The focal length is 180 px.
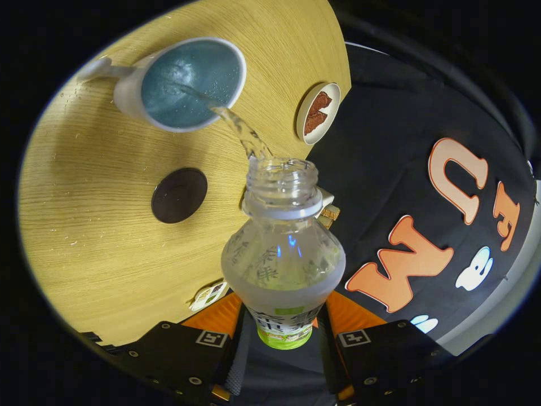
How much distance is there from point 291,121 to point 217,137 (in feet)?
0.712

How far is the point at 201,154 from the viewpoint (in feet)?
0.824

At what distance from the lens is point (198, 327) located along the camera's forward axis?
7.5 cm

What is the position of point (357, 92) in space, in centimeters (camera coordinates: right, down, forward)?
(33.7, -52.5, 55.8)

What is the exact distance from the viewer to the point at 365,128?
1.813 ft

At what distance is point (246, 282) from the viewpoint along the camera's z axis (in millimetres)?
75

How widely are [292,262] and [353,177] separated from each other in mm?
576

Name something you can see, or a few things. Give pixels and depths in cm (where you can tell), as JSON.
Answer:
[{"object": "thin clear stream", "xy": [241, 129]}, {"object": "bottle", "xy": [283, 254], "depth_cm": 7.4}, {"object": "small white dish", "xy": [318, 113], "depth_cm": 41.9}, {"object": "small card", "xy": [208, 295], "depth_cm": 60.0}, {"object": "bench", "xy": [89, 225]}, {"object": "dark round coaster", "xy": [178, 195], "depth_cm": 25.9}]

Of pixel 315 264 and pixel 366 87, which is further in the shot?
pixel 366 87

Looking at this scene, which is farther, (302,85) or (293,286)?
(302,85)

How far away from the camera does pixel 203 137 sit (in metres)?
0.231

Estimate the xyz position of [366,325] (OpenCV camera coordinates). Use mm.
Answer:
(51, 76, 68)

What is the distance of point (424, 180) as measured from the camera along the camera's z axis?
18.30 inches

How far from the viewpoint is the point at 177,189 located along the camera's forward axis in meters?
0.249

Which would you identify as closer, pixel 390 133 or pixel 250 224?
pixel 250 224

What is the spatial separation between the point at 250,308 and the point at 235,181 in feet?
1.060

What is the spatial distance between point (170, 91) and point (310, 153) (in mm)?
568

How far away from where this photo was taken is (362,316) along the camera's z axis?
0.259ft
